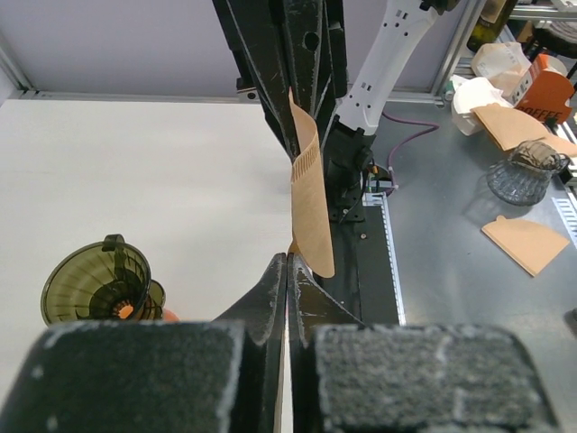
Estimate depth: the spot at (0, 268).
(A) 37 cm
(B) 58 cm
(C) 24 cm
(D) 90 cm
B
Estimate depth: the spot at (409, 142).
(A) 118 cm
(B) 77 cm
B
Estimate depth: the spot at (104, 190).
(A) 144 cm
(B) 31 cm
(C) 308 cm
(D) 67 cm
D
